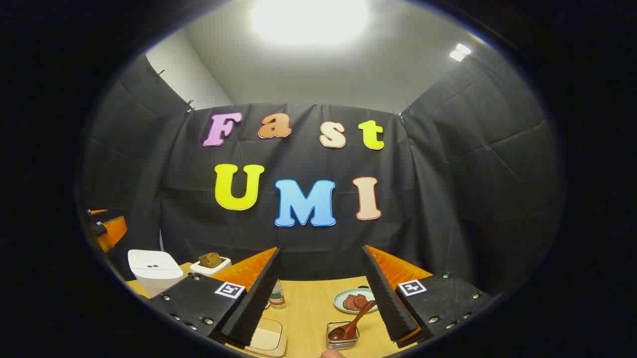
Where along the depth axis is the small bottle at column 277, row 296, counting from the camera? 41.7 centimetres
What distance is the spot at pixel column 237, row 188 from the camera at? 93.1 centimetres
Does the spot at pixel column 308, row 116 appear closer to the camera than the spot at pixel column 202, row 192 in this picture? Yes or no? no
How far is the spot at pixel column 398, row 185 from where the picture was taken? 103.0 centimetres
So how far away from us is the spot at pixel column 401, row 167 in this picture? 106.9 centimetres
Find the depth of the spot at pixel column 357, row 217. 94.8 centimetres
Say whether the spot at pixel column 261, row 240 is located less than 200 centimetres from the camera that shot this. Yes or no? yes
